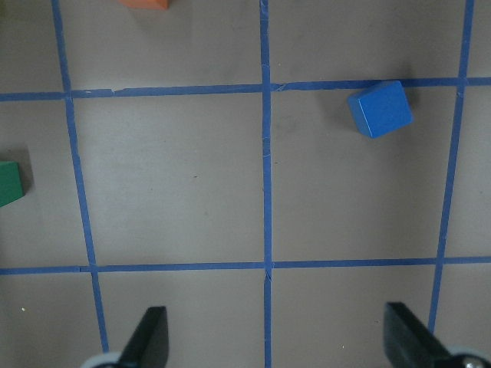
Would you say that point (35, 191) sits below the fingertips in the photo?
No.
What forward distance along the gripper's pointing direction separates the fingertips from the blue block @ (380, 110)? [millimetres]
246 mm.
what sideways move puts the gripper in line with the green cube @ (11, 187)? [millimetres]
312 mm left.
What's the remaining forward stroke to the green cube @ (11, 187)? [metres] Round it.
0.29 m.
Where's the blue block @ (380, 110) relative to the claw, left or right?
Right.
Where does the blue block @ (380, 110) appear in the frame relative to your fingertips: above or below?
Above.
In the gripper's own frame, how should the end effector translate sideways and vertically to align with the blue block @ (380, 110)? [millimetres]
134 mm right / 112 mm up.
